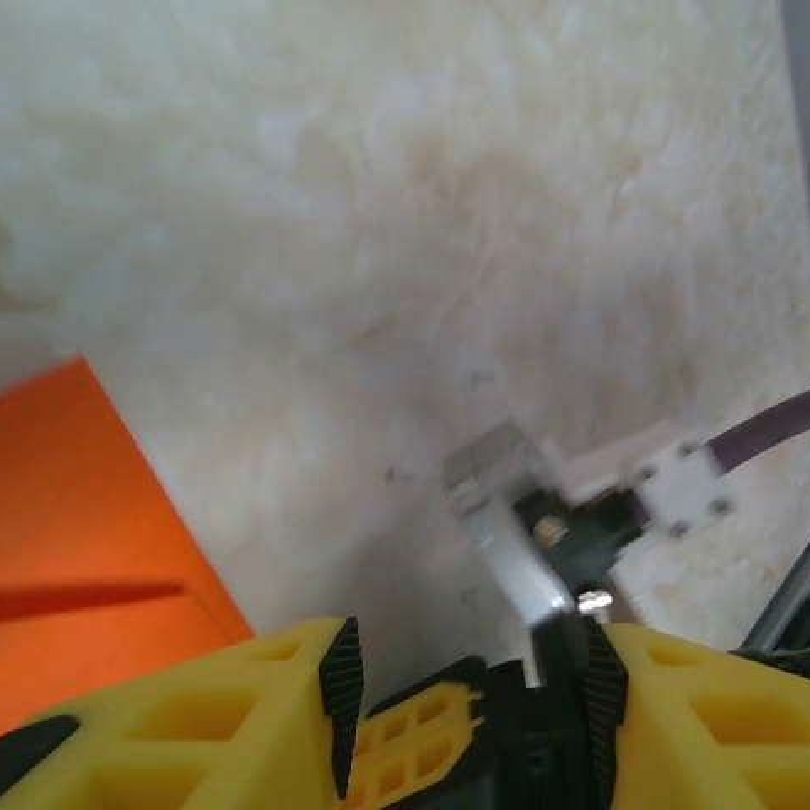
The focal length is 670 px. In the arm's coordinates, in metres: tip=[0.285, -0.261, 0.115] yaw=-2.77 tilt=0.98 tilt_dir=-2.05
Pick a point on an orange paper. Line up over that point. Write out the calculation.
Orange paper: at (59, 540)
Spot straight below the gripper: (171, 585)
Error right in the image ≈ -0.024 m
Error up in the image ≈ 0.012 m
Image right, in the arm's axes = (cos(yaw), sin(yaw)) = (cos(-2.77), sin(-2.77)) = (-0.932, -0.363)
Image up, in the arm's axes = (-sin(yaw), cos(yaw)) = (0.363, -0.932)
Move = error right × image right + error up × image up = -0.024 × (-0.932, -0.363) + 0.012 × (0.363, -0.932) = (0.027, -0.002) m
Target = tip + move = (0.285, -0.261) + (0.027, -0.002) = (0.312, -0.263) m
Length of the move = √(0.027² + (-0.002)²) = 0.027 m
Lined up to begin with (within 0.02 m)? 0.027 ≥ 0.02, so no
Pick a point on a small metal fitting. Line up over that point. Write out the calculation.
Small metal fitting: at (507, 507)
Spot straight below the gripper: (171, 585)
Error right in the image ≈ 0.040 m
Error up in the image ≈ 0.020 m
Image right, in the arm's axes = (cos(yaw), sin(yaw)) = (cos(-2.77), sin(-2.77)) = (-0.932, -0.363)
Image up, in the arm's axes = (-sin(yaw), cos(yaw)) = (0.363, -0.932)
Move = error right × image right + error up × image up = 0.040 × (-0.932, -0.363) + 0.020 × (0.363, -0.932) = (-0.030, -0.033) m
Target = tip + move = (0.285, -0.261) + (-0.030, -0.033) = (0.255, -0.294) m
Length of the move = √((-0.030)² + (-0.033)²) = 0.045 m
Lined up to begin with (within 0.02 m)? 0.045 ≥ 0.02, so no
